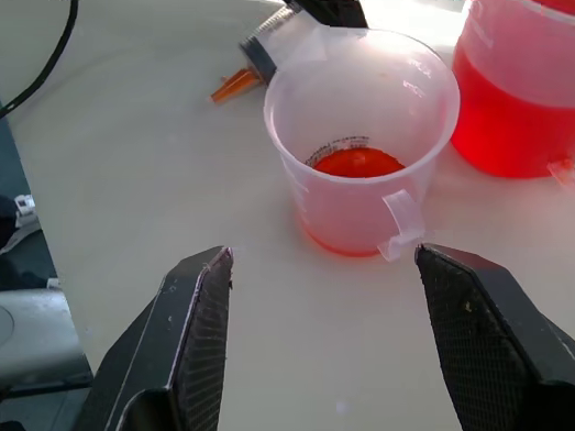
Checking pixel column 341, row 23 against pixel column 167, row 346, the farther from the camera turns out to be pixel column 341, row 23.
A string stretched from pixel column 268, row 117 to pixel column 398, row 190 would measure 2.4 inches.
Relative to the camera, pixel column 253, row 58 sits at a depth of 10.4 inches.
A straight line from pixel column 341, row 23 to pixel column 253, row 58 would be 2.2 inches long.
Relative to the camera, pixel column 35, row 195 is deeper than pixel column 268, row 117 by 3.4 inches.
Between pixel column 398, row 190 and pixel column 478, row 59, the object deeper in the scene is pixel column 478, row 59.
